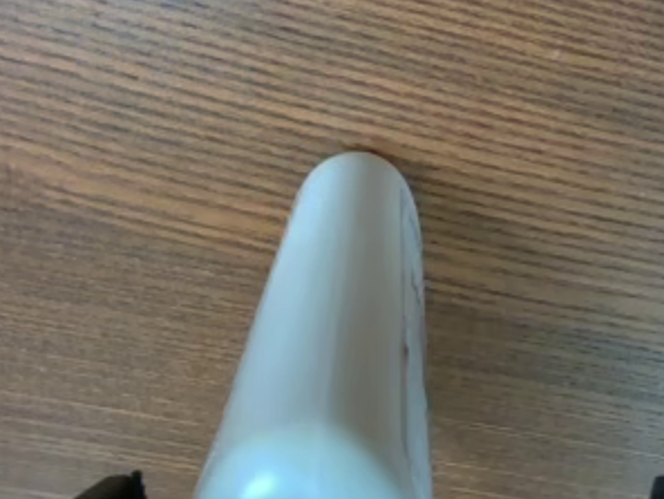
Along the viewing direction, how far away is pixel 12,133?
A. 13.6 inches
B. 6.5 inches
C. 3.1 inches
D. 1.5 inches
B.
Which has the larger depth value, pixel 27,300 or pixel 305,202?
A. pixel 305,202
B. pixel 27,300
B.
Range to pixel 443,260?
A. 6.6 inches
B. 10.5 inches
A.
